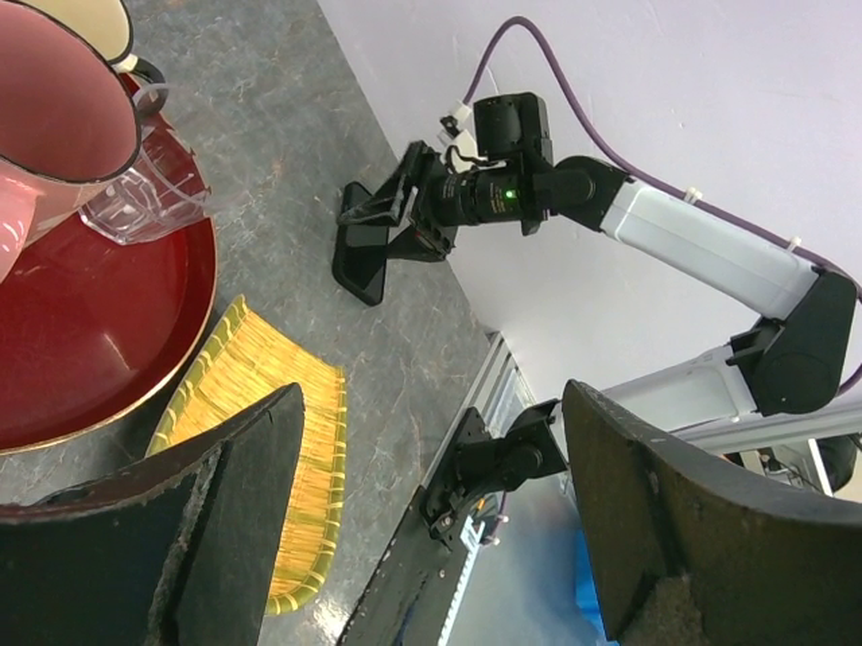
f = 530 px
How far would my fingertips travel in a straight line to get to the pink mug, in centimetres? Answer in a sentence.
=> The fingertips are 25.3 cm from the pink mug.
